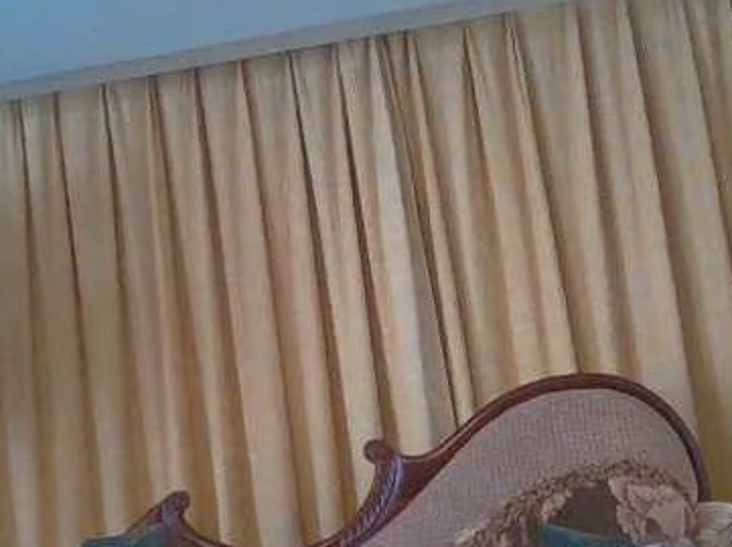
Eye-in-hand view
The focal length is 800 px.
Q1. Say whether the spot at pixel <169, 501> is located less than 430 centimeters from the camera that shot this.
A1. Yes

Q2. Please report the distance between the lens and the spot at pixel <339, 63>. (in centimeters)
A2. Approximately 284.8 centimeters

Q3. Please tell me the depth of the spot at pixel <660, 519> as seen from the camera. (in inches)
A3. Approximately 67.2 inches

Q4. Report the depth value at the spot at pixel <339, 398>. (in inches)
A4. Approximately 103.7 inches

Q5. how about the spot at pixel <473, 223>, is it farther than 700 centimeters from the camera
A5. No

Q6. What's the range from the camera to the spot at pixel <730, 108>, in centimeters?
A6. Approximately 275.9 centimeters

